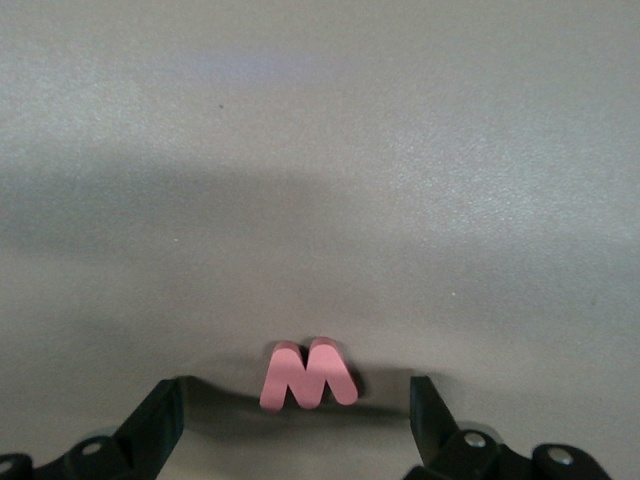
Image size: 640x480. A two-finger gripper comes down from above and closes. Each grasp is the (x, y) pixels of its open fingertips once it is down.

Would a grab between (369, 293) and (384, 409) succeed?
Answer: No

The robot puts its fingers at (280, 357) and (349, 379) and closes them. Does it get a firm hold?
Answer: No

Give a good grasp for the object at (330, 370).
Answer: [[299, 311], [312, 426]]

